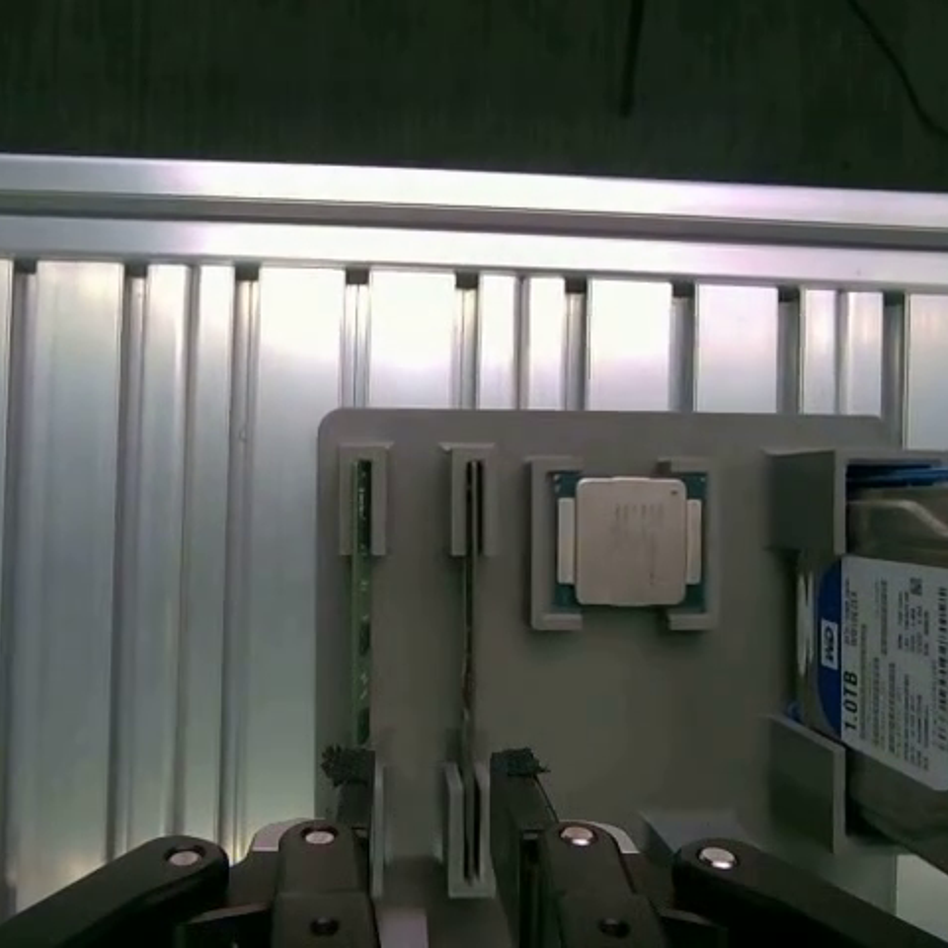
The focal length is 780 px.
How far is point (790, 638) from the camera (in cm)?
27.5
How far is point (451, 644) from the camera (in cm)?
27.1
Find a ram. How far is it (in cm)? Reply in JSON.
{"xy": [467, 615], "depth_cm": 26.0}
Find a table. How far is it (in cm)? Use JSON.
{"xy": [64, 555], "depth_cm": 27.6}
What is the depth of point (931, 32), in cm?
119.2
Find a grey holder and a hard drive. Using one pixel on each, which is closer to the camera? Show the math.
Grey holder: at (595, 692), depth ≈ 27.2 cm
Hard drive: at (931, 674), depth ≈ 20.5 cm
Depths: 20.5 < 27.2
Closer: hard drive
